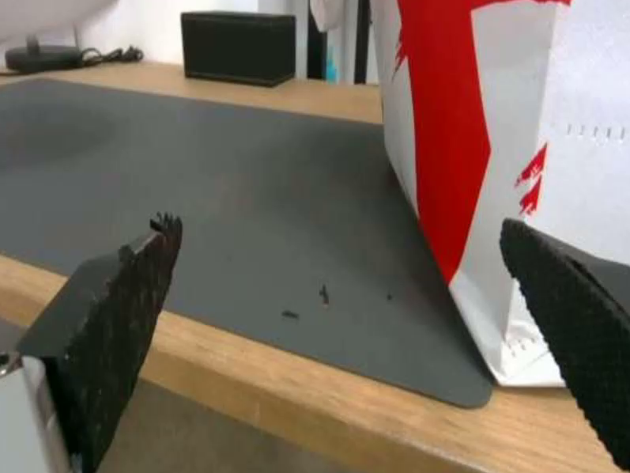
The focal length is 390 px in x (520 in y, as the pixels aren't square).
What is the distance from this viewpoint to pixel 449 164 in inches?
8.11

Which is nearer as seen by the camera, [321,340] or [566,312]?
[566,312]

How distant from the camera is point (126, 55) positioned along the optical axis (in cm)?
90.7

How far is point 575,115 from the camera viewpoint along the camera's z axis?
0.516ft

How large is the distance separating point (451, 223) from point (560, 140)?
2.52 inches

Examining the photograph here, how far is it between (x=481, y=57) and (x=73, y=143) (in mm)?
493

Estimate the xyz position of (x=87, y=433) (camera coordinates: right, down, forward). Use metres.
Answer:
(-0.046, 0.030, 0.076)

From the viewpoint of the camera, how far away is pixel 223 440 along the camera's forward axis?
3.904ft

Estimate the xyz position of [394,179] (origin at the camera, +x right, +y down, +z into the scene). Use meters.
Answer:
(0.085, -0.046, 0.411)

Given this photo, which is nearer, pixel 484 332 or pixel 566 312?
pixel 566 312

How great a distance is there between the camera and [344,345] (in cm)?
22.5

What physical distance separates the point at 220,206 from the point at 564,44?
288mm

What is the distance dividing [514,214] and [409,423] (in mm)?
90

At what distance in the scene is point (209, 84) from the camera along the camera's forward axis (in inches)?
29.77

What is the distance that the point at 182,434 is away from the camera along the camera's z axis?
3.953 feet

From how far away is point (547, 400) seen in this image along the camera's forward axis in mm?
200

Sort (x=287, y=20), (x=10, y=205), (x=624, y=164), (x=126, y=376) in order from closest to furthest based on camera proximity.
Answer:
(x=126, y=376)
(x=624, y=164)
(x=10, y=205)
(x=287, y=20)

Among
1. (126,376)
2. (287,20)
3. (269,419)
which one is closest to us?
(126,376)

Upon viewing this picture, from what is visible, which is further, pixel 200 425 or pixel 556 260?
pixel 200 425

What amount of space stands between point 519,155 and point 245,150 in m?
0.364

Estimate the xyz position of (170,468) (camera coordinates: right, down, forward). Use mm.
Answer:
(-433, 521, 1130)

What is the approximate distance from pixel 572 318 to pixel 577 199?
9.5cm

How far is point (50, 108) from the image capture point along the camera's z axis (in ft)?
1.942
